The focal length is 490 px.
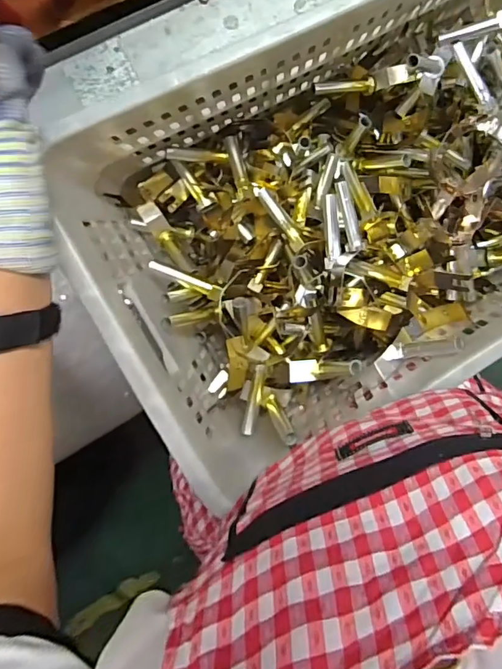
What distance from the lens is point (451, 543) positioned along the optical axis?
0.262 meters

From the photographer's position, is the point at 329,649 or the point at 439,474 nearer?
the point at 329,649

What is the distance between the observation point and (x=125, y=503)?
110.7cm

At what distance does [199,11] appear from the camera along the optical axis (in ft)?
1.521

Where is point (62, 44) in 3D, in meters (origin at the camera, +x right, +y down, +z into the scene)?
(-0.180, -0.286, 0.467)

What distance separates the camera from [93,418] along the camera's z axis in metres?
0.749

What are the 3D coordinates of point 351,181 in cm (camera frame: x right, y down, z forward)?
(11.4, -17.5, 51.5)

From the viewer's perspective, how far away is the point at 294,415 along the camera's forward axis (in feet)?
1.879

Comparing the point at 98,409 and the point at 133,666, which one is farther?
the point at 98,409

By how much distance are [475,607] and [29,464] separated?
11.12 inches

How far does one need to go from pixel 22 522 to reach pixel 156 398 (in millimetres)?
105

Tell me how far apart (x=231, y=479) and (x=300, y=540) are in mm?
162

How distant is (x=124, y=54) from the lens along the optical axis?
0.479 meters

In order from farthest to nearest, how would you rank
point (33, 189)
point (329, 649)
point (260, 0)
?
point (260, 0) → point (33, 189) → point (329, 649)

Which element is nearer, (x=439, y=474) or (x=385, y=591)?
(x=385, y=591)

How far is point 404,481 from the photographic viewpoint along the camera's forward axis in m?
0.297

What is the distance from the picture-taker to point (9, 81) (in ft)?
1.054

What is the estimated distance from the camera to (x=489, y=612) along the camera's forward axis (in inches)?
8.59

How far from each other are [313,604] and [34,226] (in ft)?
0.905

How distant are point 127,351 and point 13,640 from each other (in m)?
0.174

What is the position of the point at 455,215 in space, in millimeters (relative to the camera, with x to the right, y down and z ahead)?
(223, -130, 483)

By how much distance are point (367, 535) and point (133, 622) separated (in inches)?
4.92

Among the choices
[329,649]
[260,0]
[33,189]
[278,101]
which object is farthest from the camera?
[278,101]
